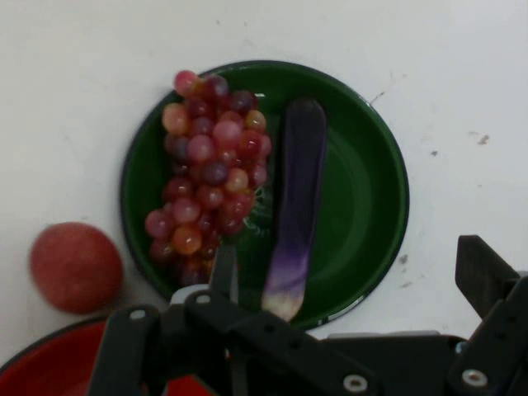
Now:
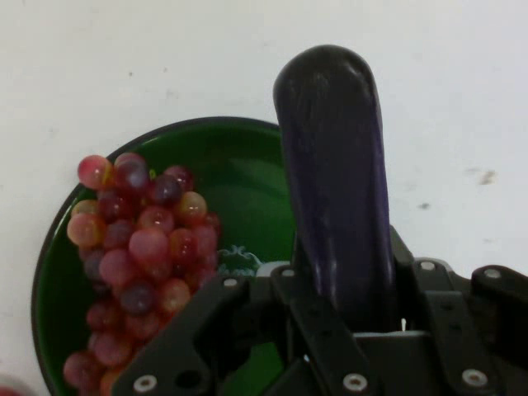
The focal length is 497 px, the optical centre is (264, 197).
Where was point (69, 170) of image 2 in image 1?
[158, 86]
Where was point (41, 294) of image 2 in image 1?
[132, 167]
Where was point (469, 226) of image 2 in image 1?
[466, 173]
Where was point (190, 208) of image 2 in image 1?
[254, 121]
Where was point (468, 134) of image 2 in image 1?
[473, 106]
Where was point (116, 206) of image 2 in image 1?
[201, 108]
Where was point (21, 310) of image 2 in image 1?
[107, 185]
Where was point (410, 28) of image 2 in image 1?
[438, 20]
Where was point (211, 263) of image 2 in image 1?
[265, 166]
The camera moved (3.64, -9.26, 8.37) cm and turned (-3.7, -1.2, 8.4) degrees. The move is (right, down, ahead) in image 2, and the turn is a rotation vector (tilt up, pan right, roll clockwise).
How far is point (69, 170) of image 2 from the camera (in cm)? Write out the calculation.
Match in image 1: (158, 86)
Lens distortion: small
Corrected for the turn = (158, 86) rotated by (3.7, 1.2, -8.4) degrees = (150, 69)
Disparity in y = 69 - 170 = -101 px
Pixels from centre = 69 - 197 = -128 px
Depth = (focal length * move down - pixels from centre * move ahead) / disparity = (497 * (-9.26) - (-128) * 8.37) / (-101) = (-4602.22 - (-1071.36)) / (-101) = -3530.86 / (-101) = 35.0 cm
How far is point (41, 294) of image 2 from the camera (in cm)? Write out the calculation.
Match in image 1: (132, 167)
Lens distortion: small
Corrected for the turn = (132, 167) rotated by (3.7, 1.2, -8.4) degrees = (137, 154)
Disparity in y = 154 - 294 = -140 px
Pixels from centre = 154 - 197 = -43 px
Depth = (focal length * move down - pixels from centre * move ahead) / disparity = (497 * (-9.26) - (-43) * 8.37) / (-140) = (-4602.22 - (-359.91)) / (-140) = -4242.31 / (-140) = 30.3 cm
